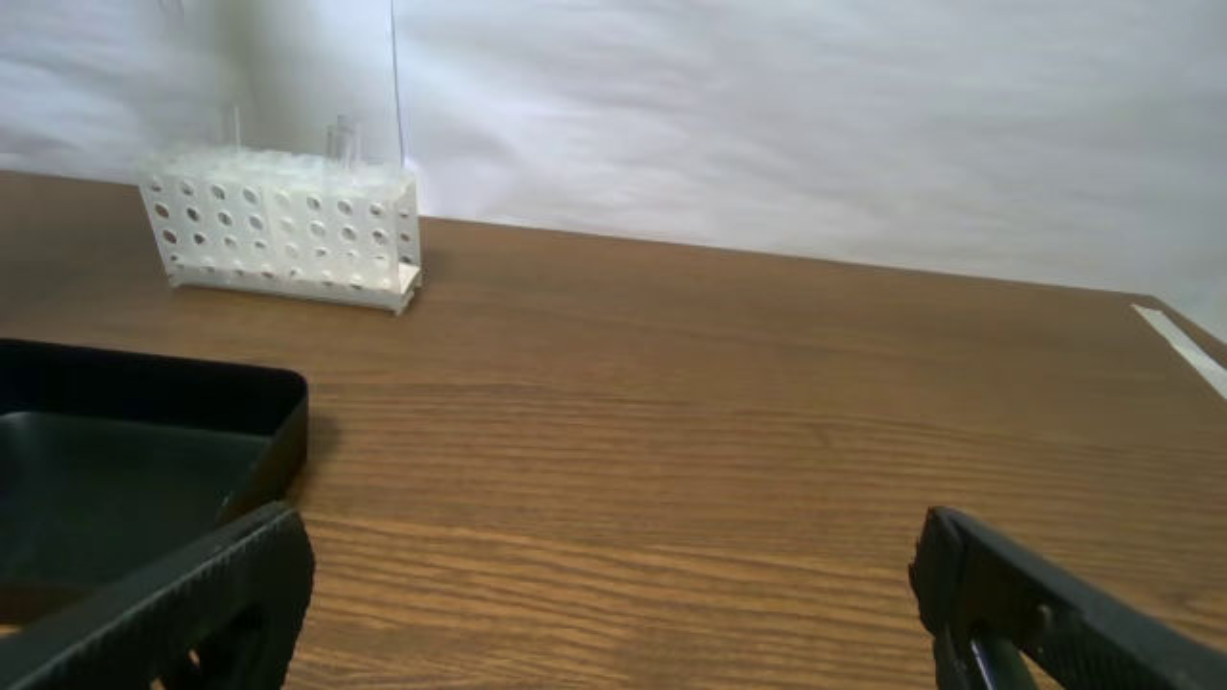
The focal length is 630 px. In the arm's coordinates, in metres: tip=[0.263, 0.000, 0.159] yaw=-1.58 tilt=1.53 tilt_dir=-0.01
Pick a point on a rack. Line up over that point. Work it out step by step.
Rack: at (284, 229)
Spot straight below the gripper: below the picture
Gap right in the picture ≈ -0.231 m
Gap up in the picture ≈ 0.354 m
Picture right, in the arm's axes = (cos(yaw), sin(yaw)) = (cos(-1.58), sin(-1.58)) = (-0.009, -1.000)
Picture up, in the arm's axes = (-sin(yaw), cos(yaw)) = (1.000, -0.009)
Move = gap right * picture right + gap up * picture up = -0.231 * (-0.009, -1.000) + 0.354 * (1.000, -0.009) = (0.356, 0.228) m
Target = tip + move = (0.263, 0.000) + (0.356, 0.228) = (0.619, 0.228) m
Length of the move = sqrt(0.356^2 + 0.228^2) = 0.423 m
Lined up already (within 0.02 m)? 0.423 >= 0.02, so no
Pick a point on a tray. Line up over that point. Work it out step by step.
Tray: at (133, 478)
Spot straight below the gripper: below the picture
Gap right in the picture ≈ -0.230 m
Gap up in the picture ≈ 0.163 m
Picture right, in the arm's axes = (cos(yaw), sin(yaw)) = (cos(-1.58), sin(-1.58)) = (-0.009, -1.000)
Picture up, in the arm's axes = (-sin(yaw), cos(yaw)) = (1.000, -0.009)
Move = gap right * picture right + gap up * picture up = -0.230 * (-0.009, -1.000) + 0.163 * (1.000, -0.009) = (0.165, 0.229) m
Target = tip + move = (0.263, 0.000) + (0.165, 0.229) = (0.428, 0.229) m
Length of the move = sqrt(0.165^2 + 0.229^2) = 0.282 m
Lined up already (within 0.02 m)? 0.282 >= 0.02, so no
